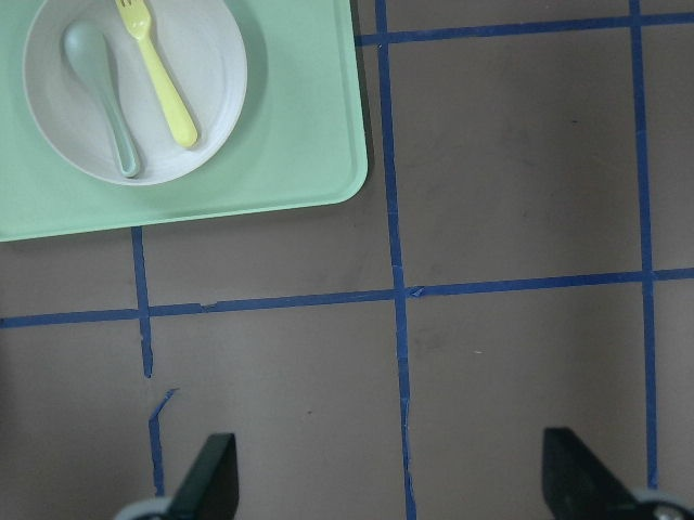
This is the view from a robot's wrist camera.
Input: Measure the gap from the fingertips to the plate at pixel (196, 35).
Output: 43.0 centimeters
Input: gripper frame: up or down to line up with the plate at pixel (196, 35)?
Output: up
